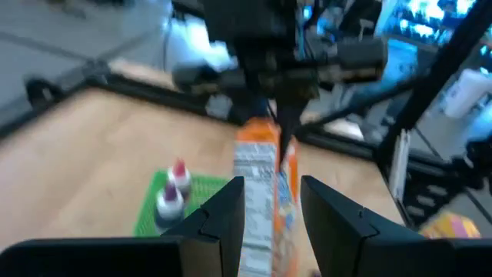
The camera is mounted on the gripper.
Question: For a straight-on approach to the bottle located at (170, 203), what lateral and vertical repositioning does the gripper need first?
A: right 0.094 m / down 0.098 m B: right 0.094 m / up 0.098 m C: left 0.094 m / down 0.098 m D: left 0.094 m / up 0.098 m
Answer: C

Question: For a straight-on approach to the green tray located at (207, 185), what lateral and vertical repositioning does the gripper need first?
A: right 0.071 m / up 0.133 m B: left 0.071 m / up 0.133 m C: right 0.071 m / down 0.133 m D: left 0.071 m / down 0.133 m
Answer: D

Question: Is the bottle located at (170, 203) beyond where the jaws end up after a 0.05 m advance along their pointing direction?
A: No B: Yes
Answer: B

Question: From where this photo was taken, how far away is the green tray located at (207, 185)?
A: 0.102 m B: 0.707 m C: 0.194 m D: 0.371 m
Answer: D

